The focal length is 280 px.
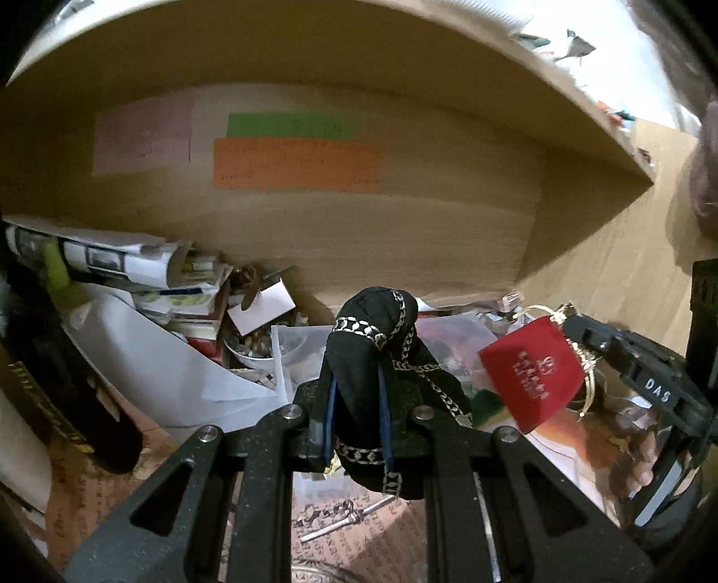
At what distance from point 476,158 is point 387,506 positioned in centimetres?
43.9

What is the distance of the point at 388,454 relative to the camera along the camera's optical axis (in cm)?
6.6

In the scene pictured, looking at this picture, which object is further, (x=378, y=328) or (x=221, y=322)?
(x=221, y=322)

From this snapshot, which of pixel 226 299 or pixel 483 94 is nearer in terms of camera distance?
pixel 483 94

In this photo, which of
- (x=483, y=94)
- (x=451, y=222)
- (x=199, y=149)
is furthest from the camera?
(x=451, y=222)

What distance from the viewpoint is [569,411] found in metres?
0.279

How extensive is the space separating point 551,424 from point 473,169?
1.224 feet

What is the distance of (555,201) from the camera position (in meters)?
0.377

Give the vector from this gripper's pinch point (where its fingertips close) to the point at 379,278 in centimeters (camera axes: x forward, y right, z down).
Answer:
(27.5, 3.0, -5.2)

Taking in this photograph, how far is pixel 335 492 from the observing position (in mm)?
190

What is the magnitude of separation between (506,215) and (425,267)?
0.578 feet

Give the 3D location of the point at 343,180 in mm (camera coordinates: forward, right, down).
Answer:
(318, -19, -134)

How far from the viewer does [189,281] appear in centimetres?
23.3

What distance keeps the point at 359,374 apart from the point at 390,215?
0.295 metres

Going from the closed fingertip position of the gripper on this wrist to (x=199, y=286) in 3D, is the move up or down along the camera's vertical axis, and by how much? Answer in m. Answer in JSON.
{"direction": "up", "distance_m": 0.038}

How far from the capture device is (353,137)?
29.2 centimetres

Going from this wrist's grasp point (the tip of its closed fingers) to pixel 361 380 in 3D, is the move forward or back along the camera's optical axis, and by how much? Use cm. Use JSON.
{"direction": "back", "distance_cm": 3.4}

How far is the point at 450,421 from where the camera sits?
7.2cm

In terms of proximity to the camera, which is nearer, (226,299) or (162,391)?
(162,391)

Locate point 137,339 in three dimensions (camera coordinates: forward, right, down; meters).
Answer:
(0.181, -0.196, 0.044)

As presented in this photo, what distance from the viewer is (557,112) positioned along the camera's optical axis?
154mm

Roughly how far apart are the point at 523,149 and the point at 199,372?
0.546m

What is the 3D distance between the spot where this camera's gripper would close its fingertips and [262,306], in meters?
0.191

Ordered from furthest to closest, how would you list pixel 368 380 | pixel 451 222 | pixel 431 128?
pixel 451 222
pixel 431 128
pixel 368 380

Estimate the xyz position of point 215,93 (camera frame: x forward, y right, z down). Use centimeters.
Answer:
(21.5, -15.9, -21.7)

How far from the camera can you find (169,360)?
0.206 meters

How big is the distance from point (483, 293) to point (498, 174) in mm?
227
